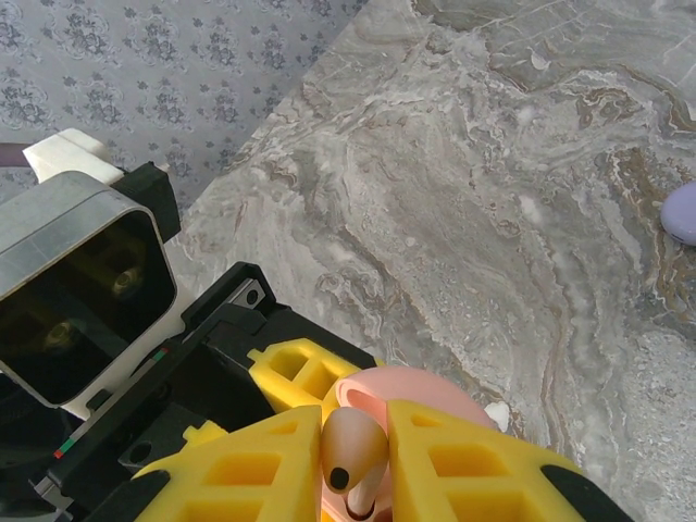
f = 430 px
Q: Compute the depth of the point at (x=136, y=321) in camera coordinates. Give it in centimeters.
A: 11.3 centimeters
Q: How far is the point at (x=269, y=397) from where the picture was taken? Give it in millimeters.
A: 133 millimeters
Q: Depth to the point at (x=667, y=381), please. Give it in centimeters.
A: 27.8 centimeters
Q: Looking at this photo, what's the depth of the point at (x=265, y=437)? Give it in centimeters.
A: 7.4 centimeters
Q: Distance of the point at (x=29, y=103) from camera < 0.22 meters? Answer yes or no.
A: No
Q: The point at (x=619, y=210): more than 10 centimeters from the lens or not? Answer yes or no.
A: Yes
